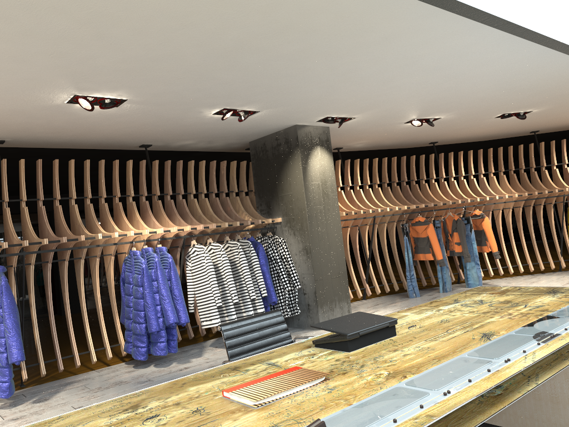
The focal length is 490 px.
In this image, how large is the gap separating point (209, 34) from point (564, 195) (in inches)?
309

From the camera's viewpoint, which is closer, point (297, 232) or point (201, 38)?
point (201, 38)

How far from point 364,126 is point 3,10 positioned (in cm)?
534

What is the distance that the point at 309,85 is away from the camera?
16.3 feet

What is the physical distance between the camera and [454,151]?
1257 cm

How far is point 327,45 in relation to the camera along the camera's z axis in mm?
3933

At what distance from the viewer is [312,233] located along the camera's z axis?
6.65m

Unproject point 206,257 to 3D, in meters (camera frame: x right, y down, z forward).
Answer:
(-0.94, 0.64, 5.96)

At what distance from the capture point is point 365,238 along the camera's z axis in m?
8.88

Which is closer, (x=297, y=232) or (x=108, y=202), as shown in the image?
(x=297, y=232)

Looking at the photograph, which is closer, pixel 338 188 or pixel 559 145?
pixel 338 188

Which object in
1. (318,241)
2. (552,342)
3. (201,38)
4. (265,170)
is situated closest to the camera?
(552,342)

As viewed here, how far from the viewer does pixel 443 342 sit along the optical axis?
225 centimetres

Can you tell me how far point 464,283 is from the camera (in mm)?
9258

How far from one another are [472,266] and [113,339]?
6.17 meters

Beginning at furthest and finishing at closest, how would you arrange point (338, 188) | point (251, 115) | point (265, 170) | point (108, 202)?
point (108, 202) > point (338, 188) > point (265, 170) > point (251, 115)

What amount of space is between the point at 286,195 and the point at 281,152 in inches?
24.3

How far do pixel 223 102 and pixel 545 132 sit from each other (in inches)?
305

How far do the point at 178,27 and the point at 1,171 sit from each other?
3486mm

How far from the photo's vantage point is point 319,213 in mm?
6775

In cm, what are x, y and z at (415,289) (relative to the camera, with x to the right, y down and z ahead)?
(223, 143, 835)

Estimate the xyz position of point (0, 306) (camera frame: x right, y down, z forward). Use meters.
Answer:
(-2.65, 0.95, 4.60)

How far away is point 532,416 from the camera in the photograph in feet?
8.99
